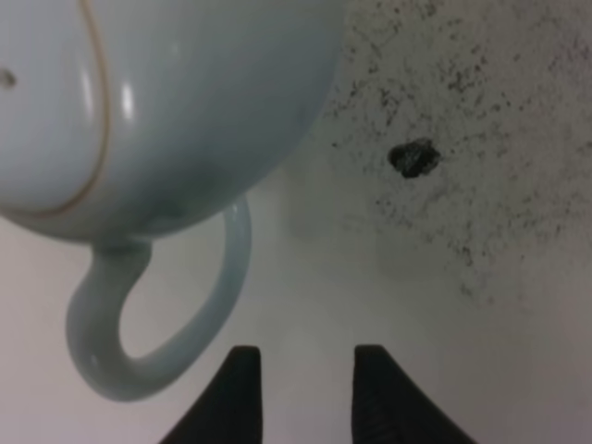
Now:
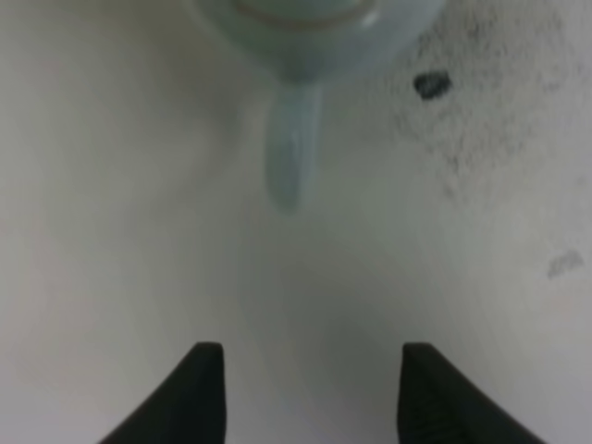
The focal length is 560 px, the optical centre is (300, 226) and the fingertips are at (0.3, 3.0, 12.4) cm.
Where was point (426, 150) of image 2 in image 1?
[425, 239]
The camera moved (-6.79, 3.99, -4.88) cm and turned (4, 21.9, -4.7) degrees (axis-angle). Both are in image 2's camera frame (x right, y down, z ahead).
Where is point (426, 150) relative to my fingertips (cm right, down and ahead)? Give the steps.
Match in image 1: (425, 239)
Lens distortion: small
Corrected for the turn = (425, 239) rotated by (-4, -21.9, 4.7) degrees = (205, 280)
Disparity in x = 205 − 426 = -221 px
Pixels from centre = 205 − 300 = -95 px
Depth = (focal length × move right − pixels from centre × move ahead) ÷ disparity = (560 × (-6.79) − (-95) × (-4.88)) ÷ (-221) = (-3802.4 − 463.6) ÷ (-221) = -4266 ÷ (-221) = 19.3 cm
Right of the camera = (x − centre x) × depth ÷ focal length = (426 − 300) × 19.3 ÷ 560 = 4.3 cm
Down from the camera = (y − centre y) × depth ÷ focal length = (150 − 226) × 19.3 ÷ 560 = -2.6 cm
From the fingertips = (right, down, depth) − fingertips = (4.3, -2.6, 19.3) − (0.3, 3.0, 12.4) = (4.0, -5.6, 6.9) cm
Between the fingers? no
